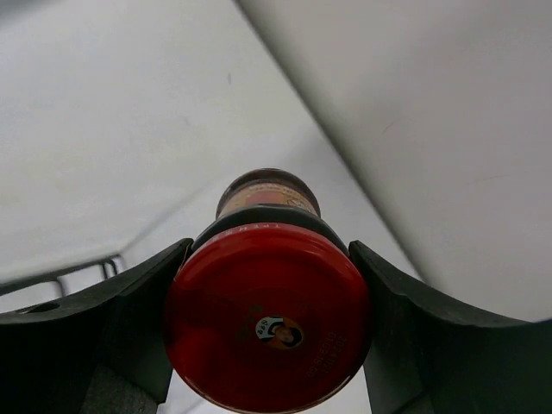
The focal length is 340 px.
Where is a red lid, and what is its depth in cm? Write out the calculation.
Location: (269, 312)
Edges: (165, 318), (370, 318)
Apparent size = 370 − 165 = 205 px
Physical size ≈ 6.1 cm
Depth = focal length × physical size ÷ apparent size = 340 × 6.1 ÷ 205 = 10.1 cm
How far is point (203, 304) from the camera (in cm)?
9.7
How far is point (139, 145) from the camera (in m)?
0.38
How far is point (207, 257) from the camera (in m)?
0.10
